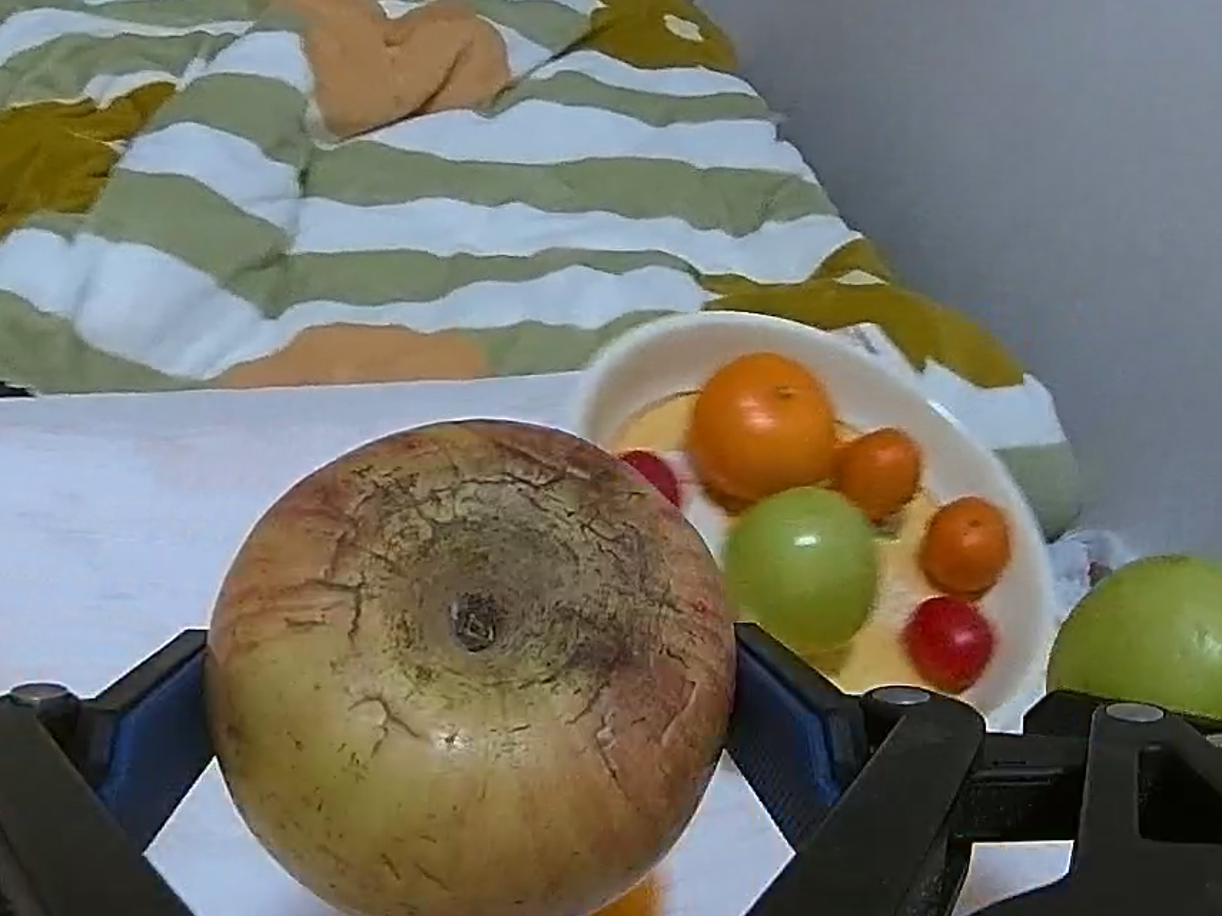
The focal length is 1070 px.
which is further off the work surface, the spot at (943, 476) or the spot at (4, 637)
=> the spot at (943, 476)
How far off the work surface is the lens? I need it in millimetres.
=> 280 mm
